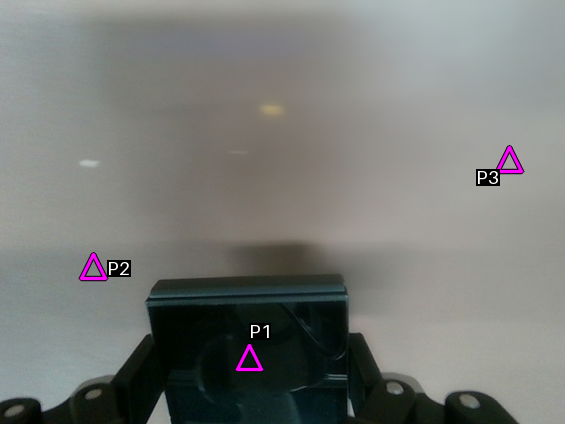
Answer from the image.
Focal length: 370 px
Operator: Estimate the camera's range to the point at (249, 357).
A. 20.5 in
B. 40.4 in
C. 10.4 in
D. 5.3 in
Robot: D. 5.3 in
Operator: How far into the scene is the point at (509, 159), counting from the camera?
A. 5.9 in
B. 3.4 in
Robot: A. 5.9 in
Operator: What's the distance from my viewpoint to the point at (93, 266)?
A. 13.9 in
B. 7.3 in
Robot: B. 7.3 in
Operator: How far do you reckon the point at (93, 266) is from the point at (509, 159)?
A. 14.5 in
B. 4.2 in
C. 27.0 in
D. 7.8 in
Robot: D. 7.8 in
